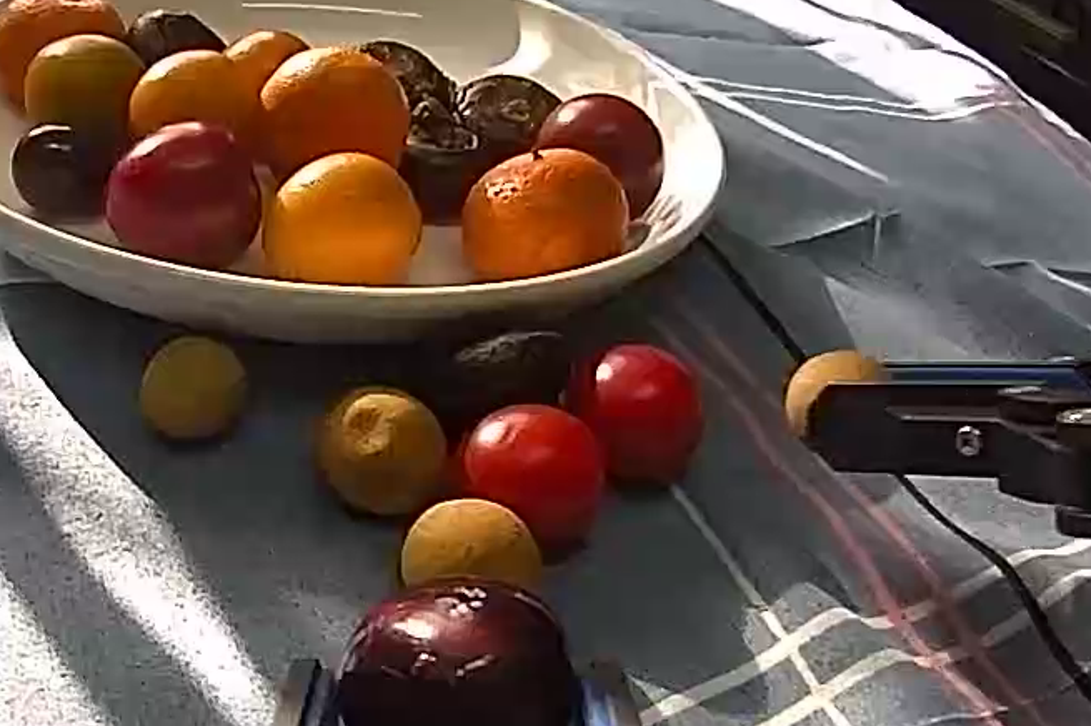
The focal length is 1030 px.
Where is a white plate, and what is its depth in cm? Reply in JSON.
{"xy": [475, 27], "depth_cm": 39.7}
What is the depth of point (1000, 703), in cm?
20.3
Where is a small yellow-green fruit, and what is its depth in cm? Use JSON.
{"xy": [197, 388], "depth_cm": 21.8}
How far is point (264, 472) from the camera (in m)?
0.221
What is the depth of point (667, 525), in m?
0.229
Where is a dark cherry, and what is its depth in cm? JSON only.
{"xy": [457, 673], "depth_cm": 11.5}
